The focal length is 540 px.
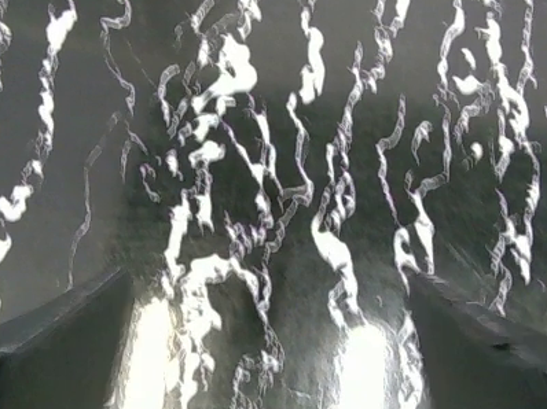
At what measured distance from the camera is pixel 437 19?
1.261ft

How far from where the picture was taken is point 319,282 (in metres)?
0.343

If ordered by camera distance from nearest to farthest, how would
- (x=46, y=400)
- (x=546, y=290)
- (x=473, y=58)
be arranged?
(x=46, y=400)
(x=546, y=290)
(x=473, y=58)

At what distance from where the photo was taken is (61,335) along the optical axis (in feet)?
0.336

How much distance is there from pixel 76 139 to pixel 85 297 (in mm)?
262

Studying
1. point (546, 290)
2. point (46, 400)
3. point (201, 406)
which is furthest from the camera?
point (546, 290)

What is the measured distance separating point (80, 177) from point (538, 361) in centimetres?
31.8

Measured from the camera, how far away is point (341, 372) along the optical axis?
1.087 ft

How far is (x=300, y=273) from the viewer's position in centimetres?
34.3

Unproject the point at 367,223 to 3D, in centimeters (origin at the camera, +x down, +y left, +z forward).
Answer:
(1.2, -6.2, 35.2)

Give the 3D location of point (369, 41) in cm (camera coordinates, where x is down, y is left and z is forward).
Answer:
(-11.4, -6.7, 37.9)

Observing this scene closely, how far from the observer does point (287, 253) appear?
34.6 centimetres

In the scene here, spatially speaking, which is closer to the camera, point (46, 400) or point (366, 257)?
point (46, 400)

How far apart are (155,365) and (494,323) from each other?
0.263 m

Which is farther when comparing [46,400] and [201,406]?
[201,406]

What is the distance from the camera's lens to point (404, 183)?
35.8cm

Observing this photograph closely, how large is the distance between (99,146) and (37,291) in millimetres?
101

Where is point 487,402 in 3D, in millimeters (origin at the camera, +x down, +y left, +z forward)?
(37, -40, 98)

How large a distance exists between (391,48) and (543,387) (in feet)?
1.093

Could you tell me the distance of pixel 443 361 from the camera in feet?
0.404

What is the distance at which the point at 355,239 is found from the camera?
349 millimetres

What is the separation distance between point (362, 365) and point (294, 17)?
0.793 feet

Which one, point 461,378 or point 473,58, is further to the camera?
point 473,58
